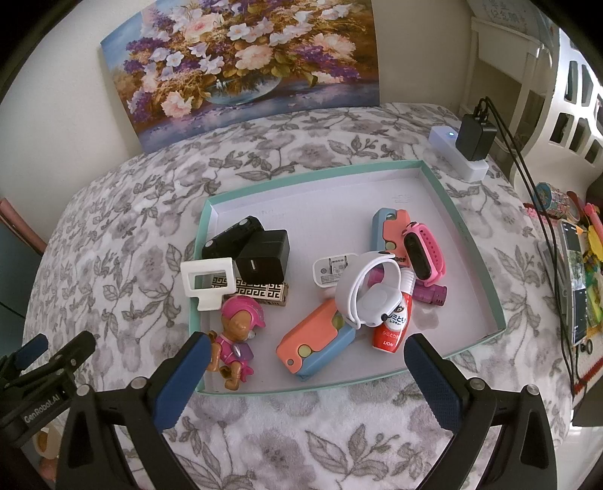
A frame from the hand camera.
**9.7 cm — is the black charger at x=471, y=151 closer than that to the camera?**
nope

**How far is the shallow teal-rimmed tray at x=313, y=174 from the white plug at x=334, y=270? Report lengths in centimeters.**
It comes to 14.1 cm.

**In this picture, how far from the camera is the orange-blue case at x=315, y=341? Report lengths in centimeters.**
18.3 cm.

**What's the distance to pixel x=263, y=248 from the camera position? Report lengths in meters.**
I'd say 0.211 m.

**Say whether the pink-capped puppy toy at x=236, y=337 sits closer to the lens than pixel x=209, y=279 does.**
yep

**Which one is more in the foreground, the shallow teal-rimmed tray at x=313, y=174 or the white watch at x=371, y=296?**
Going with the white watch.

